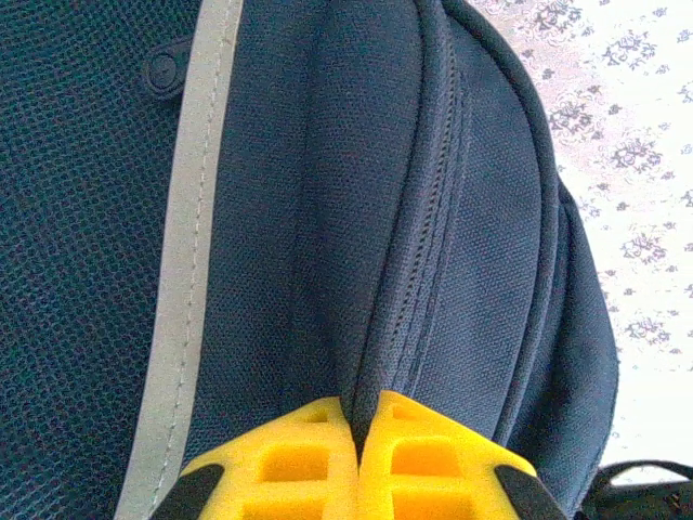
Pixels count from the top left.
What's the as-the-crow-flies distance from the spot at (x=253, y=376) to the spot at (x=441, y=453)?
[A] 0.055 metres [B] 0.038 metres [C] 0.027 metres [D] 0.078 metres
A
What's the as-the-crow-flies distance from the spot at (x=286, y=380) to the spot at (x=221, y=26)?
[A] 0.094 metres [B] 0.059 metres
A
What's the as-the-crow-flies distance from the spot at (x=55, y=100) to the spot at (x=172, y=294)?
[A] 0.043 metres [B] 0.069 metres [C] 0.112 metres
B
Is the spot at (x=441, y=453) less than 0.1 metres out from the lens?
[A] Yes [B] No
A
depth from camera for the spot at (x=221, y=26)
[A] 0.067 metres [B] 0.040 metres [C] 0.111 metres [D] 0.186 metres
C
